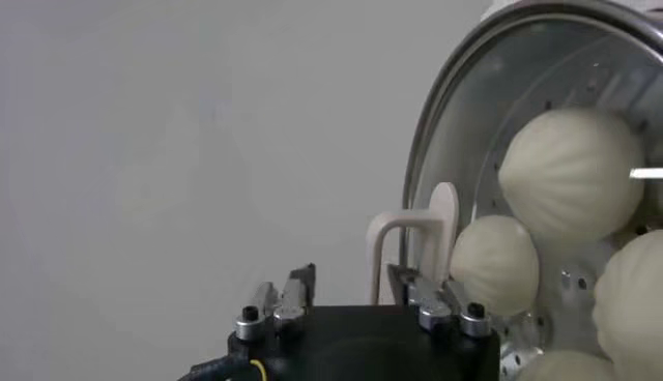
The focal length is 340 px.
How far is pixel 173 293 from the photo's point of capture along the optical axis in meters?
0.500

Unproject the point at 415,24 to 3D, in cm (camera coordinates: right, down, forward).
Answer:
(12.6, -25.7, 50.9)

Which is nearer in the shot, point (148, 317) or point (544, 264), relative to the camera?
point (544, 264)

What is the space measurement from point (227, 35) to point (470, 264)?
44.4 centimetres

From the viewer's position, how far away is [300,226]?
20.12 inches

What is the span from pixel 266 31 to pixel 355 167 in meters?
0.235

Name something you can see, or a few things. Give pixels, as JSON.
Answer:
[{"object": "cover", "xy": [443, 227]}]

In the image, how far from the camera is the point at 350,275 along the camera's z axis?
0.520 meters

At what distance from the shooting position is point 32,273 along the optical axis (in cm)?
48.0

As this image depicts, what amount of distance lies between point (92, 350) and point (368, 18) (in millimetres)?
632

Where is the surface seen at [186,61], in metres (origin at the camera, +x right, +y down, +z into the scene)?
(-0.206, -0.192, 0.484)

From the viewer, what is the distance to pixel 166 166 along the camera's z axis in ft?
1.610

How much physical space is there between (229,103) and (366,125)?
202 mm

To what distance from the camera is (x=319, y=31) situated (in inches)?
19.62

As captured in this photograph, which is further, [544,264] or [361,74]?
[361,74]

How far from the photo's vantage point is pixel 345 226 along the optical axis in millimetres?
516

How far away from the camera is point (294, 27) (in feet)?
1.623
